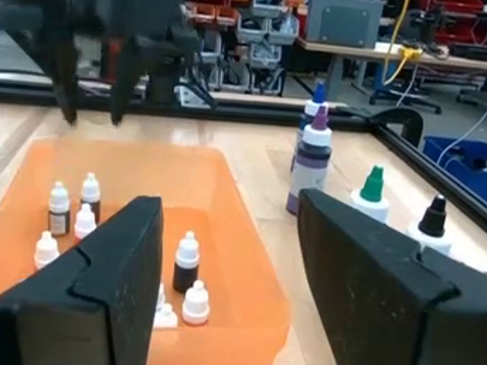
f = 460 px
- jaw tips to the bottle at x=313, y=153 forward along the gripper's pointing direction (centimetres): 33.5
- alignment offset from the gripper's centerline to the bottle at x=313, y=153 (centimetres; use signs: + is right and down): (11.7, 13.5)
